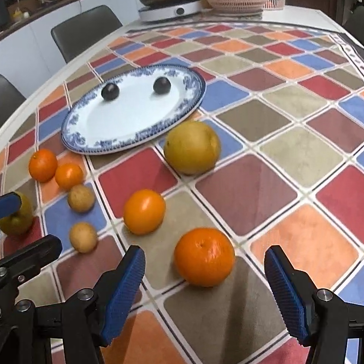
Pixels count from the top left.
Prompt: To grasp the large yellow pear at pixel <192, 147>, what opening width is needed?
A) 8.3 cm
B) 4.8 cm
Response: B

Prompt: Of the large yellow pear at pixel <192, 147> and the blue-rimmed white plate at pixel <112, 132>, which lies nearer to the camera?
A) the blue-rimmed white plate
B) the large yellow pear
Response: B

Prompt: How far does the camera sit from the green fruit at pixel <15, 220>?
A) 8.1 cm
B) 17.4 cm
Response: B

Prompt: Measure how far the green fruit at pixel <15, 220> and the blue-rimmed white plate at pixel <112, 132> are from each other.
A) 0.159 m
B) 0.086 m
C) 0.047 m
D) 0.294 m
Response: A

